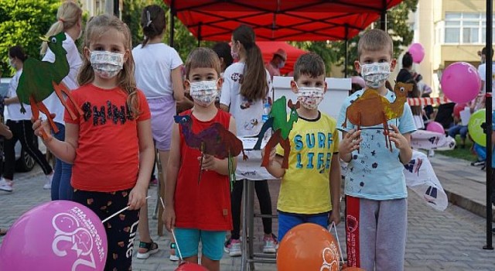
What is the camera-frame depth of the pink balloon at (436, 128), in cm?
1104.7
